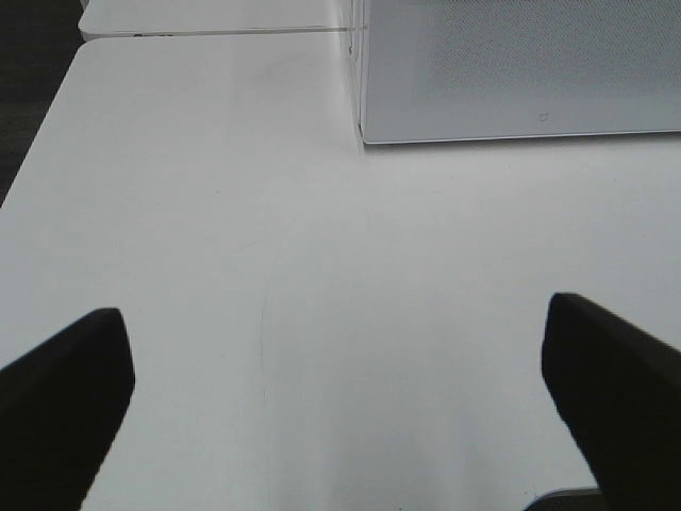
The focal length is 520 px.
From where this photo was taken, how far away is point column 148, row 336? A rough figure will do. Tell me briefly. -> The depth at point column 148, row 336 is 392 mm.
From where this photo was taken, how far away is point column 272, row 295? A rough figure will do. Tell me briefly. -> The depth at point column 272, row 295 is 415 mm.
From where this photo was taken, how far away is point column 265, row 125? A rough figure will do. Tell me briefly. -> The depth at point column 265, row 125 is 558 mm.
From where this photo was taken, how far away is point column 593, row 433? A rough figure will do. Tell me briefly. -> The depth at point column 593, row 433 is 105 mm.
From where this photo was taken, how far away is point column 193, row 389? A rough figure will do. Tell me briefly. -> The depth at point column 193, row 389 is 365 mm.
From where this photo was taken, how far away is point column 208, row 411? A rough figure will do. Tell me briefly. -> The depth at point column 208, row 411 is 354 mm.
